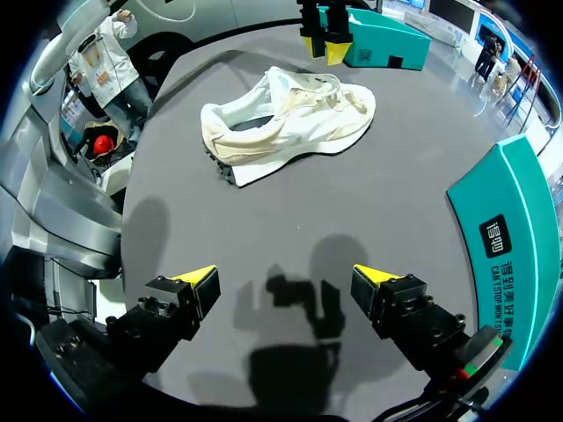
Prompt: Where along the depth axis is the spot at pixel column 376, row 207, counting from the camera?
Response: 24.0 cm

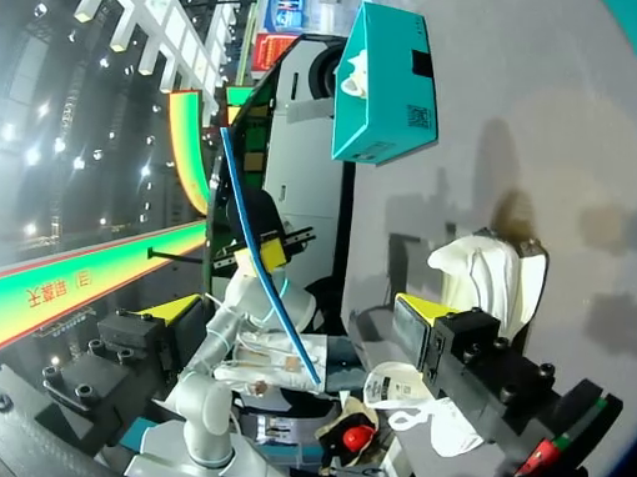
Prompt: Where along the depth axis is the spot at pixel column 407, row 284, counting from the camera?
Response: 54.6 cm

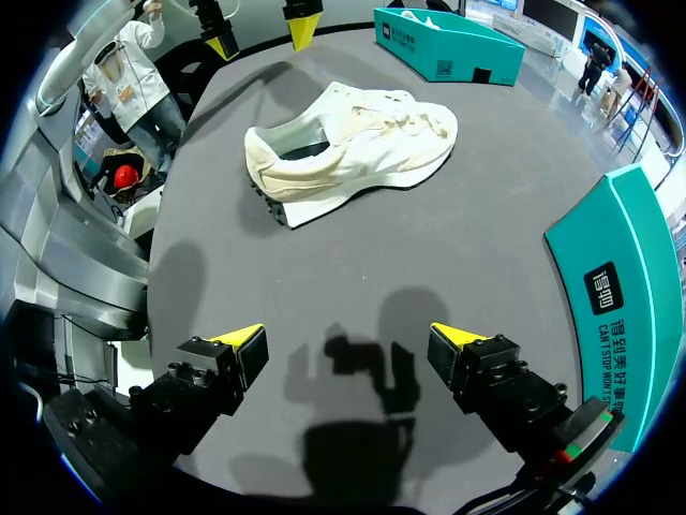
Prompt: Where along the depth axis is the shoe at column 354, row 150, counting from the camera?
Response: 21.5 cm

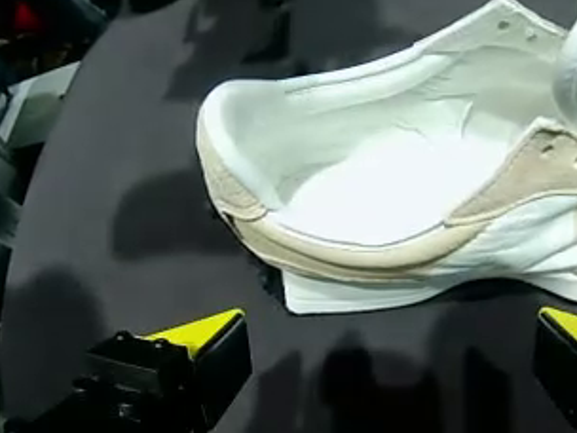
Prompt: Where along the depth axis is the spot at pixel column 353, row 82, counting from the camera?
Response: 15.7 cm

